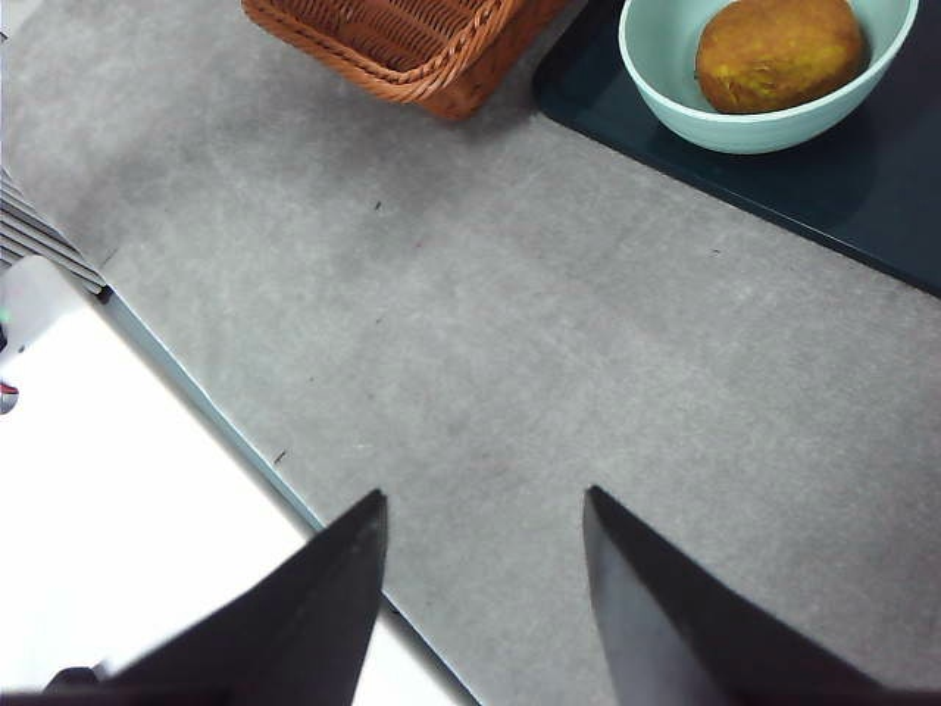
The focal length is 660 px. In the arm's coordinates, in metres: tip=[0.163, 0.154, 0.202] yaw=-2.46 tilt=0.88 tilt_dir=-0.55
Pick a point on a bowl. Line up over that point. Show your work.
Bowl: at (735, 131)
Going straight down, the gripper lands at: (644, 598)
Gap right in the picture ≈ 0.063 m
Gap up in the picture ≈ 0.178 m
Picture right, in the arm's axes = (cos(yaw), sin(yaw)) = (cos(-2.46), sin(-2.46)) = (-0.777, -0.630)
Picture up, in the arm's axes = (-sin(yaw), cos(yaw)) = (0.630, -0.777)
Move = gap right * picture right + gap up * picture up = 0.063 * (-0.777, -0.630) + 0.178 * (0.630, -0.777) = (0.063, -0.178) m
Goal = tip + move = (0.163, 0.154) + (0.063, -0.178) = (0.226, -0.024) m
Distance to move = sqrt(0.063^2 + (-0.178)^2) = 0.189 m
Lined up before moving (within 0.02 m)? 0.189 >= 0.02, so no
